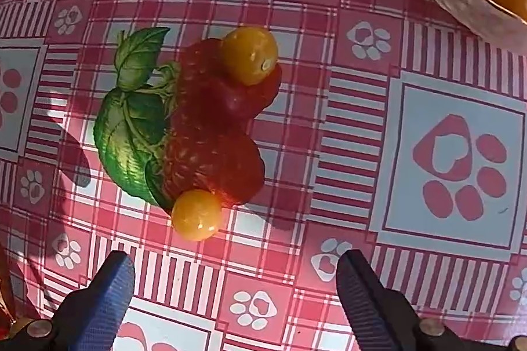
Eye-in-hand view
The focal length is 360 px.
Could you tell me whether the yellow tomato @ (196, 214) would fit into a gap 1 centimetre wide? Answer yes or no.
no

